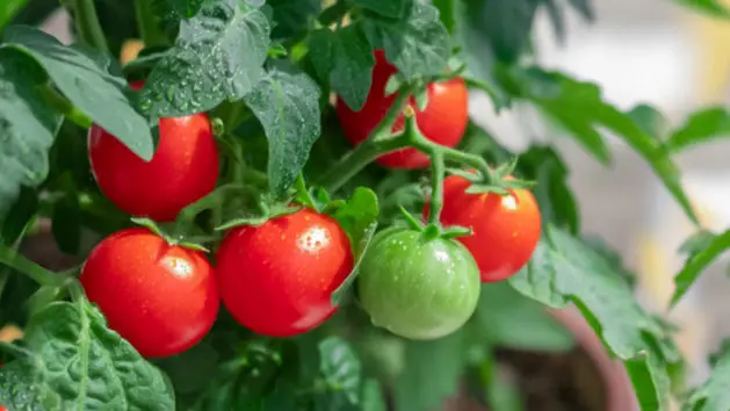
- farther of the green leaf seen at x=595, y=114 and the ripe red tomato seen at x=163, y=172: green leaf
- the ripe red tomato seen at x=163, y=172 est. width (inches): 1.5
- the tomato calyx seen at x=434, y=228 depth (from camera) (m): 0.334
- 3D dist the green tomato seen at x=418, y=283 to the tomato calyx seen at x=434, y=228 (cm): 1.6
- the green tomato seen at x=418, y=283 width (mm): 32
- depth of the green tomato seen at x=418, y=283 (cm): 32.9
